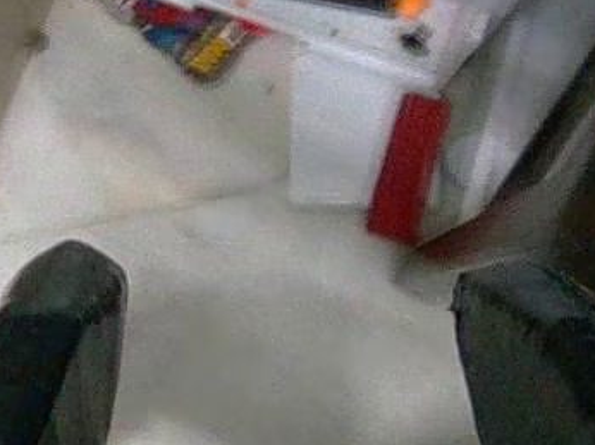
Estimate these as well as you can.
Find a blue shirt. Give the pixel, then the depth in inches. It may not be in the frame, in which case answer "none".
none

